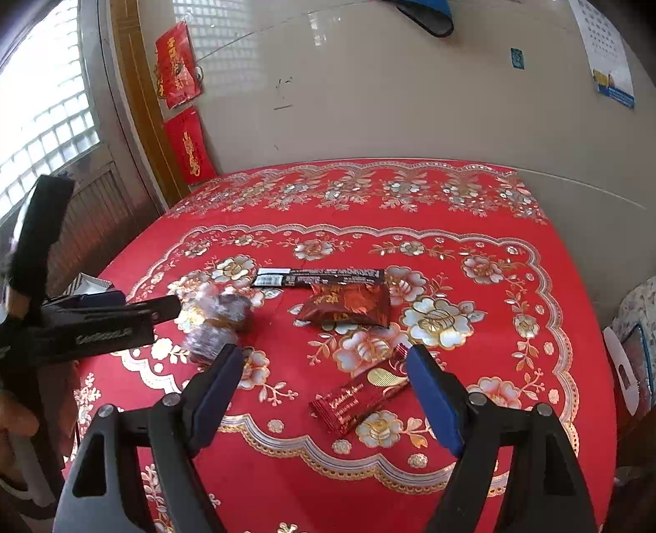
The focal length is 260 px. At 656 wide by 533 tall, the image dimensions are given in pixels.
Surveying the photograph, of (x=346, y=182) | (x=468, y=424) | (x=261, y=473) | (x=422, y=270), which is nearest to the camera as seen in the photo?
(x=468, y=424)

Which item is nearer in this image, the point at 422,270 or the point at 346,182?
the point at 422,270

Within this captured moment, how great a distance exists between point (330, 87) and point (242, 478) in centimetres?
66.7

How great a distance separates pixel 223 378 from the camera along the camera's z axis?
8.6cm

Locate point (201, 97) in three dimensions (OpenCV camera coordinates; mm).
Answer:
(-369, -505, 567)

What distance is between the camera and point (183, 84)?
538 mm

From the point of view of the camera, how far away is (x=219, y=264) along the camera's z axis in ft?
1.091

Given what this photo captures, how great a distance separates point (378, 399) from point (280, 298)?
5.81 inches

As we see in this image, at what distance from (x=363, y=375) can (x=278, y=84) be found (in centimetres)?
64.0

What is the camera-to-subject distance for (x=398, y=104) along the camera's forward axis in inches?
18.27

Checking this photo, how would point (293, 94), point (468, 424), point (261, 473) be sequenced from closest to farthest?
point (468, 424) < point (261, 473) < point (293, 94)

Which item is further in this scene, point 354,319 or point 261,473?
point 354,319

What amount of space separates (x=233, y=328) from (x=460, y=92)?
0.590 metres

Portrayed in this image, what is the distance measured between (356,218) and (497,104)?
43.0 centimetres

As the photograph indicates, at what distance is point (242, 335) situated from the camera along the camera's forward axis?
9.11 inches

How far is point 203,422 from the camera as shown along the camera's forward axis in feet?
0.209

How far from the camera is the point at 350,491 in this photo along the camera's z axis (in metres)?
0.114

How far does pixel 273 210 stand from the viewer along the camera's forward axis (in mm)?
426

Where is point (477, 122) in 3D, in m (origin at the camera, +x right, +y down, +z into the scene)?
(0.325, -0.317, 0.422)

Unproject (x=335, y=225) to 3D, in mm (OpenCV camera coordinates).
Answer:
(11, -58, 354)

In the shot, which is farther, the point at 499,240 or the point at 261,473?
the point at 499,240

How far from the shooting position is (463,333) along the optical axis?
0.615ft

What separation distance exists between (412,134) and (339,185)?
22.8 cm
